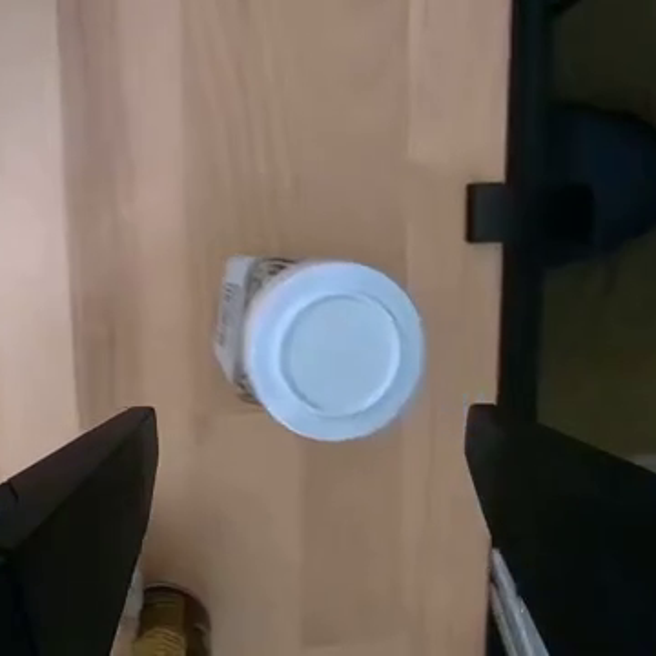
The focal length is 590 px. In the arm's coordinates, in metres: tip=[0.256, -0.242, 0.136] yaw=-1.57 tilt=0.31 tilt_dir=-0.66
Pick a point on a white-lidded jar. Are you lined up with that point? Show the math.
White-lidded jar: pixel (319, 330)
Spot straight below the gripper: (265, 400)
Gap right in the picture ≈ 0.014 m
Gap up in the picture ≈ 0.016 m
Picture right, in the arm's axes = (cos(yaw), sin(yaw)) = (cos(-1.57), sin(-1.57)) = (0.001, -1.000)
Picture up, in the arm's axes = (-sin(yaw), cos(yaw)) = (1.000, 0.001)
Move = gap right · picture right + gap up · picture up = 0.014 · (0.001, -1.000) + 0.016 · (1.000, 0.001) = (0.016, -0.014) m
Target = tip + move = (0.256, -0.242) + (0.016, -0.014) = (0.272, -0.256) m
Length of the move = √(0.016² + (-0.014)²) = 0.021 m
Lined up (within 0.02 m)? 0.021 ≥ 0.02, so no
